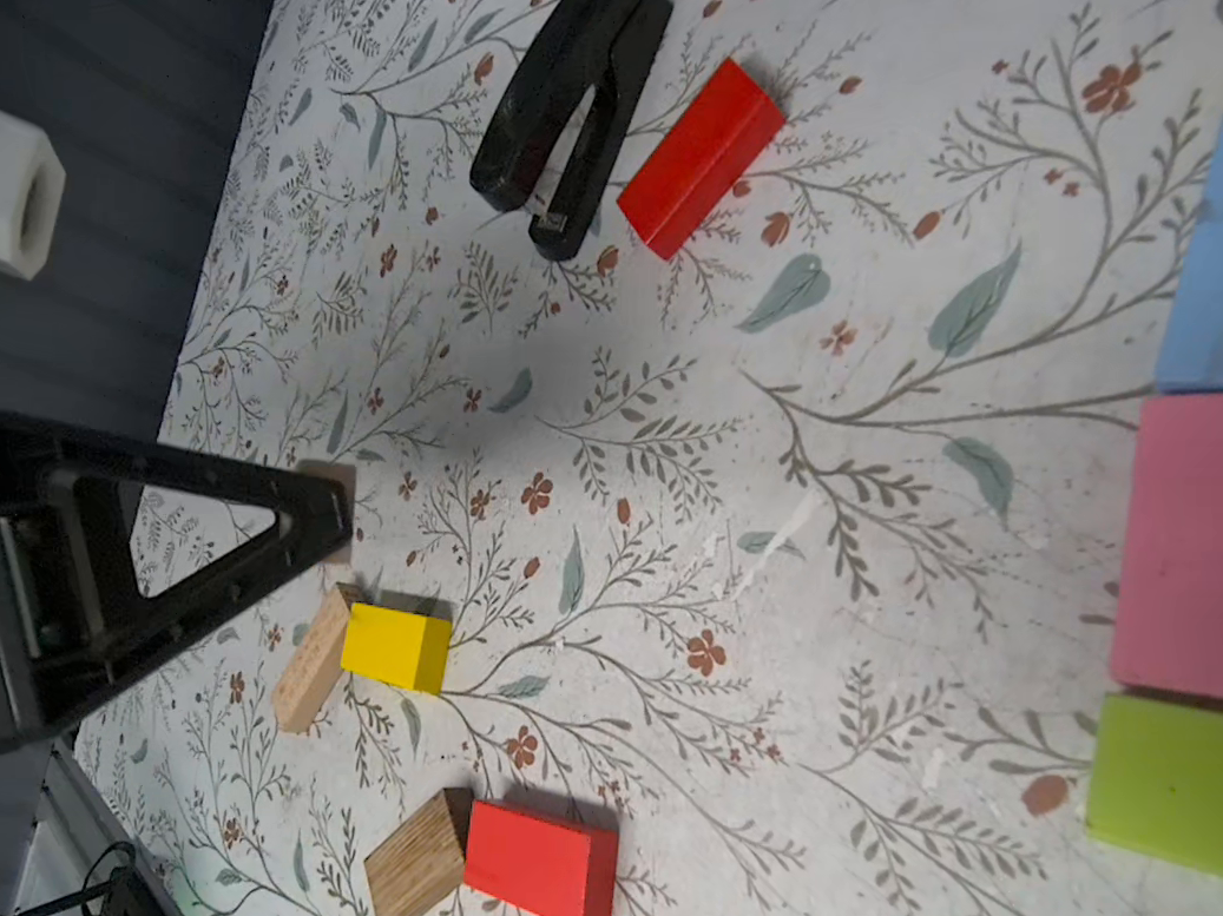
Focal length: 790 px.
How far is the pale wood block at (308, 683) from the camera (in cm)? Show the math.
Real size ≈ 7.4 cm
Endpoints: (283, 731), (349, 605)
Apparent size = sqrt((349 - 283)^2 + (731 - 605)^2) = 142 px
Distance from the camera = focal length * real size / apparent size = 790 * 7.4 / 142 = 41.2 cm
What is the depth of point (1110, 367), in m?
0.20
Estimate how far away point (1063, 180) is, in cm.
21.3
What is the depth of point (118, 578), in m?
0.17
